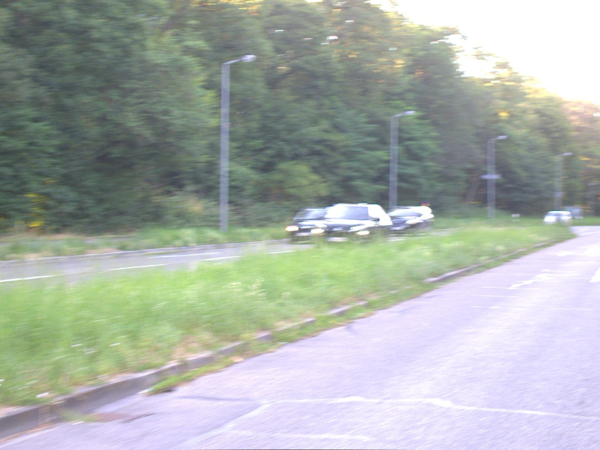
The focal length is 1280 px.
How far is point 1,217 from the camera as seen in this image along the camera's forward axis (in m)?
41.1

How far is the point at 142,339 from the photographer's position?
12044 millimetres

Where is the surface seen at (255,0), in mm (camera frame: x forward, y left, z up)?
(67209, 2347, 11665)

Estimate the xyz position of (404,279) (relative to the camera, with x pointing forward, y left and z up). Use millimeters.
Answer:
(23224, -1890, -984)

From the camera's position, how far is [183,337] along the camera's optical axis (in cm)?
1231

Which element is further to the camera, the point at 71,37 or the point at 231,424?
the point at 71,37

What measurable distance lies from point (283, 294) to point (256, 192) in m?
49.8

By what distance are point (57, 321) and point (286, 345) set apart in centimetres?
395

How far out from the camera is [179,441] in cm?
854

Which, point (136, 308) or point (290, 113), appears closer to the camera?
point (136, 308)

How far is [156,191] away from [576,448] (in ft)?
158

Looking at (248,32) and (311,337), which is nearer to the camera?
(311,337)

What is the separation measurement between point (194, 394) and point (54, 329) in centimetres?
129

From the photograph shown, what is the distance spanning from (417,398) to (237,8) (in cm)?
5620

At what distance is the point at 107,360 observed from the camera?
1061cm

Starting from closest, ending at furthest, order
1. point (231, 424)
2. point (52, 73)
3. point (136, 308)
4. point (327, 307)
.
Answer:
point (231, 424), point (136, 308), point (327, 307), point (52, 73)

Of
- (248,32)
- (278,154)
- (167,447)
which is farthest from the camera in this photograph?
(278,154)

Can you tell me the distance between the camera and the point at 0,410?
8.74 m

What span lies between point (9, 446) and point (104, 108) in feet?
129

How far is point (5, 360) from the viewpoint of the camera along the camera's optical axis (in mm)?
9533

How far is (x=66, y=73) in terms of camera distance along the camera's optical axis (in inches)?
1785

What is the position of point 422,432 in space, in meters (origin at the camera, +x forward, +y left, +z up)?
(9.11, -0.87, -1.46)

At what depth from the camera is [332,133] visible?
79765mm
